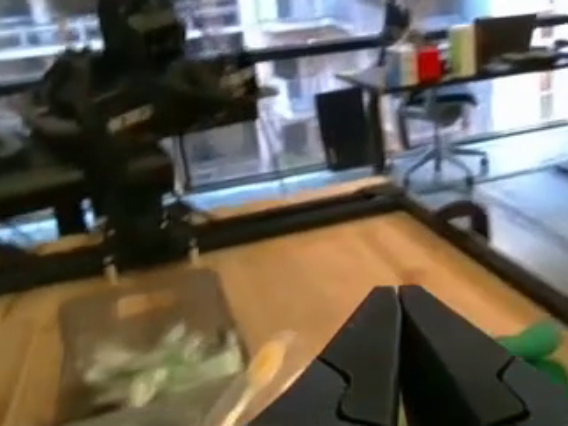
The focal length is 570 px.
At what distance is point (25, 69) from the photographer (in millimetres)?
3554

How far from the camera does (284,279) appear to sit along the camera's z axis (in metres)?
0.695

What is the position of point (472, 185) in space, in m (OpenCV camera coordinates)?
(1.242, -0.180, 3.634)

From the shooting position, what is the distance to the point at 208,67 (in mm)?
600

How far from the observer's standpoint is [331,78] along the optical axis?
12.357 feet

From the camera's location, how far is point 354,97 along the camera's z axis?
3.458m

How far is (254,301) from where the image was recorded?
2.140ft

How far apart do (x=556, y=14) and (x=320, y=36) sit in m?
1.859

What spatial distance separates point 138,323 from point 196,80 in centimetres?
24.2

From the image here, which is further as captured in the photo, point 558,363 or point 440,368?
point 558,363

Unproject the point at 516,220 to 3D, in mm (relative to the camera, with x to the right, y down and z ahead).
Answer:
(1279, 44, 3008)

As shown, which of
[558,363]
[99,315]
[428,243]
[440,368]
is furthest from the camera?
[428,243]

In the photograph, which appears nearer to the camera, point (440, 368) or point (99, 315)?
point (440, 368)

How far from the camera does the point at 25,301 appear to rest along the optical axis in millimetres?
738

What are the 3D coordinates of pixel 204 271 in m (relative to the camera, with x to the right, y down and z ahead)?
(-0.073, 0.056, 0.553)

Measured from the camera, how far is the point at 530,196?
3323 millimetres

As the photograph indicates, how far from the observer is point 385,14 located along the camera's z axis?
352.2 cm

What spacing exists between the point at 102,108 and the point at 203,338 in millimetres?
239

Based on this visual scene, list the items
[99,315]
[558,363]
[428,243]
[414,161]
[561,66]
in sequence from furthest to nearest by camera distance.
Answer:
[414,161]
[561,66]
[428,243]
[99,315]
[558,363]

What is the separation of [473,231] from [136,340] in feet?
1.418

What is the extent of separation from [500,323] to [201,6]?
3434 millimetres

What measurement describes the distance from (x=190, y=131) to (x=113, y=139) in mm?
73

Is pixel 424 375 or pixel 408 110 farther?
pixel 408 110
